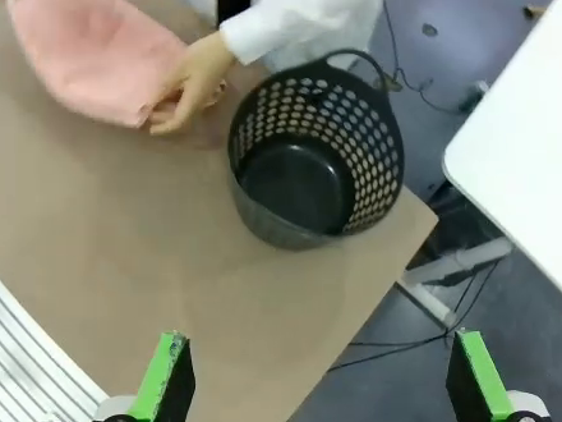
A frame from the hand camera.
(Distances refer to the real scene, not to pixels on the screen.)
The Euclidean distance from point (x=373, y=317) to point (x=552, y=301) measures 864 mm.
Taking point (x=1, y=365) as the reference, point (x=373, y=317) is farther away by 921 mm.
Out of point (x=503, y=54) and point (x=322, y=142), the one further from the camera is point (x=503, y=54).
Depth-wise, of point (x=552, y=301) and point (x=115, y=1), the nearer is point (x=115, y=1).
Point (x=547, y=197) appears at a camera distance of 879 mm.
A straight line from point (x=115, y=1) to point (x=322, y=142) would be 454 mm long.
Measured point to point, point (x=1, y=365) and point (x=547, y=197) are 1163 mm apart.
